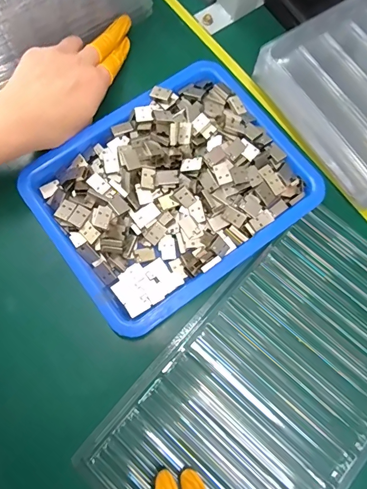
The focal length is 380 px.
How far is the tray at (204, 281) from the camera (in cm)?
32.6
